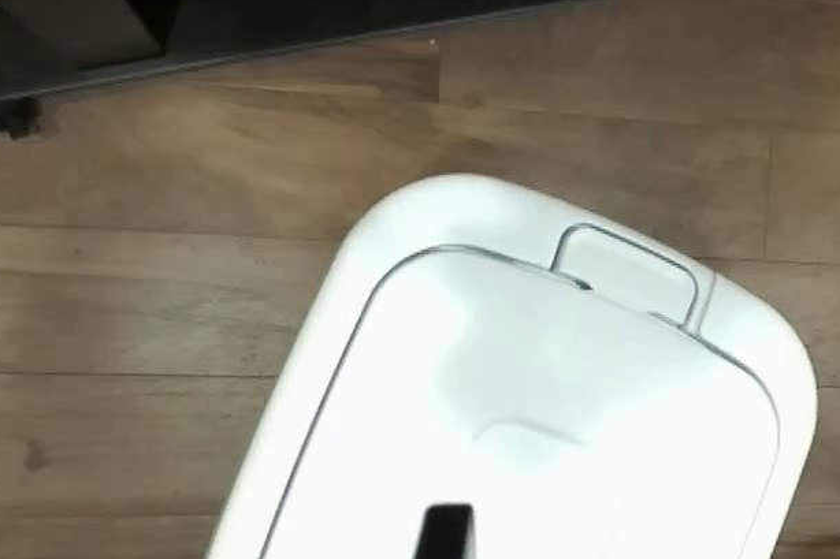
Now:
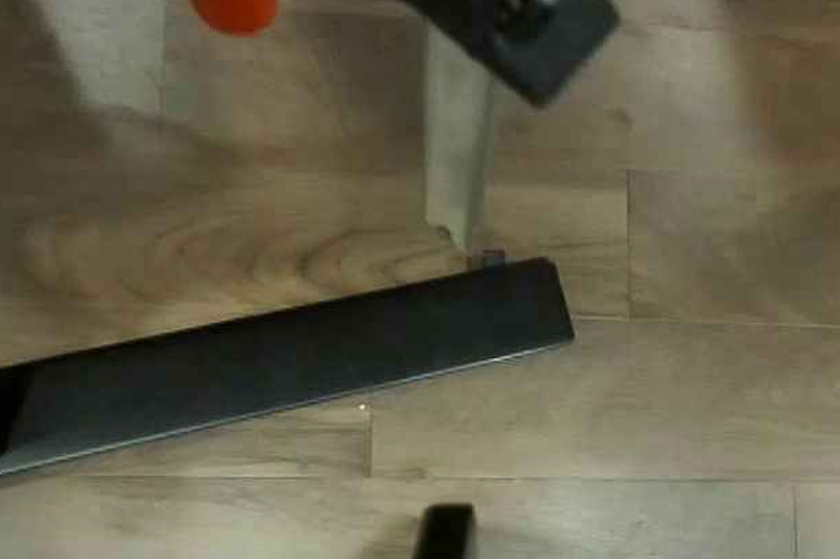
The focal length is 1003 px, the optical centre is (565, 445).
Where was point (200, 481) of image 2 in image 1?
[302, 96]
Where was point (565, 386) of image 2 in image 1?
[597, 36]
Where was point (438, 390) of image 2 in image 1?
[493, 31]
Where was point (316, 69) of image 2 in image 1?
out of view
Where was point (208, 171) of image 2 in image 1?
out of view
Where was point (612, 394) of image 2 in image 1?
[634, 46]
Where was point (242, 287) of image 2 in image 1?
out of view
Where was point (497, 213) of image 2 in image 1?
out of view
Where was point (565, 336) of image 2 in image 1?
out of view
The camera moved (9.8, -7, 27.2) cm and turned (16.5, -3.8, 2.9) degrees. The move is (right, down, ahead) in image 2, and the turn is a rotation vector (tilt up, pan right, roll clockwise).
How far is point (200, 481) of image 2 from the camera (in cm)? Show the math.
In image 1: (302, 96)
Lens distortion: small
Without the rotation = (302, 96) rotated by (-16.5, 3.8, -2.9) degrees = (375, 412)
Disparity in x = 375 - 200 = 175 px
Pixels from centre = 375 - 565 = -190 px
Depth = (focal length × move right - pixels from centre × move ahead) / disparity = (1003 × 9.8 - (-190) × 27.2) / 175 = (9829.4 - (-5168)) / 175 = 14997.4 / 175 = 85.7 cm
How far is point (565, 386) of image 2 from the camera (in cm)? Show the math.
In image 1: (597, 36)
Lens distortion: small
Without the rotation = (597, 36) rotated by (-16.5, 3.8, -2.9) degrees = (647, 342)
Disparity in x = 647 - 565 = 82 px
Pixels from centre = 647 - 565 = 82 px
Depth = (focal length × move right - pixels from centre × move ahead) / disparity = (1003 × 9.8 - 82 × 27.2) / 82 = (9829.4 - 2230.4) / 82 = 7599 / 82 = 92.7 cm
